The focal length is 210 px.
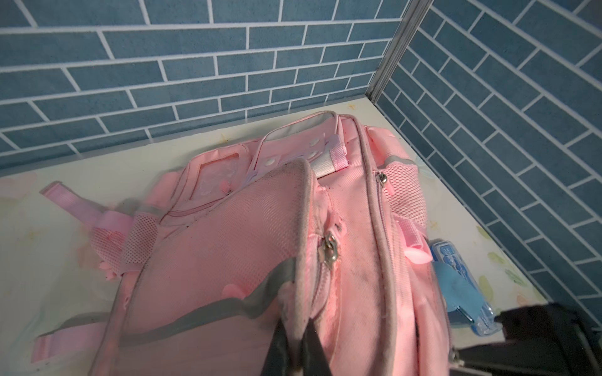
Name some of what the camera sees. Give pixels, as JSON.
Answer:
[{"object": "blue transparent case", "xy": [449, 256]}]

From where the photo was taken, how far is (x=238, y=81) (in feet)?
1.46

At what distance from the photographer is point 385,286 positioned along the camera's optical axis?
0.12 meters

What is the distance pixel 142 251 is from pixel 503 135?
28.00 inches

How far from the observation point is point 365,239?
136mm

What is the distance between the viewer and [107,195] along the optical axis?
0.36 metres

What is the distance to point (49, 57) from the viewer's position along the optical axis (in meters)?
0.29

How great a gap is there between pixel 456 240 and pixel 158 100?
2.181ft

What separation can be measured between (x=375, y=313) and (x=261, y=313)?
0.194ft

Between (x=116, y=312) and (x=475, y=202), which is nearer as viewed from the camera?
(x=116, y=312)

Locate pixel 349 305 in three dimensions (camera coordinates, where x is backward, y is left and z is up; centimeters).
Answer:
(-11.2, -3.0, -5.0)

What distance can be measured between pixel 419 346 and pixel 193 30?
1.524 feet

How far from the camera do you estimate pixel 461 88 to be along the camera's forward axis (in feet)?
1.63

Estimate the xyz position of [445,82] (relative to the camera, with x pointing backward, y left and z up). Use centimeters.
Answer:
(-51.9, -37.5, 28.3)

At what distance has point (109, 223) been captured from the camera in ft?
1.01

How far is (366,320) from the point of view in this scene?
0.11 metres

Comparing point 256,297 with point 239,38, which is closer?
point 256,297

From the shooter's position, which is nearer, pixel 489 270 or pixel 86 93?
pixel 86 93
